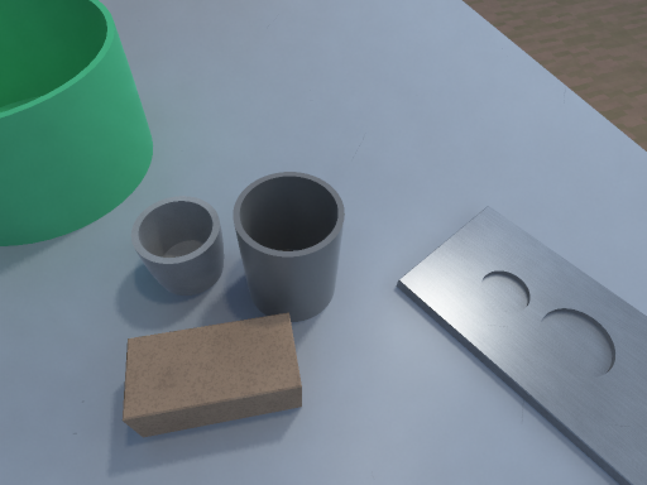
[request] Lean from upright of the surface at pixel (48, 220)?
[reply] 2 deg
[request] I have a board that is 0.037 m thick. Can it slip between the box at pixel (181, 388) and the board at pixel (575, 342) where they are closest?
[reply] yes
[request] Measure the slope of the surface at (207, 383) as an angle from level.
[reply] 0 deg
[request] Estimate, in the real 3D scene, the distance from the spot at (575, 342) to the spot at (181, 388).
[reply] 0.225 m
